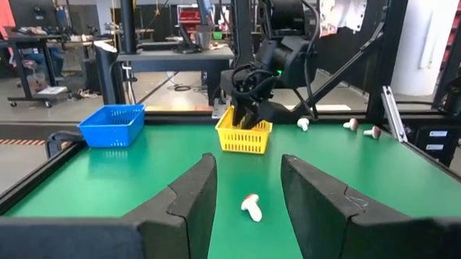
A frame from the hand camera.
> Is the separation between the yellow basket @ (239, 140) and the tool tip below 0.69 m?
Yes.
